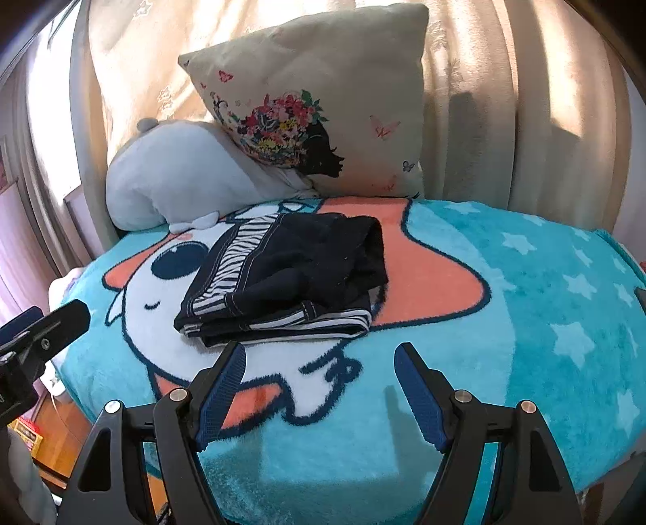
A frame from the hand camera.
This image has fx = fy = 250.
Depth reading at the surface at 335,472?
Around 10.8 centimetres
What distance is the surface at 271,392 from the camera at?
Around 15.1 centimetres
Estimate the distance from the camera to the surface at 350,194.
Around 38.6 centimetres
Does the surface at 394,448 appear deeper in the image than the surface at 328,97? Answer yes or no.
No
